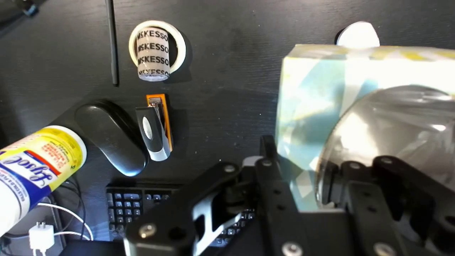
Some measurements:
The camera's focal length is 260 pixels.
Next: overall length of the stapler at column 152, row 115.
Around 12.8 cm
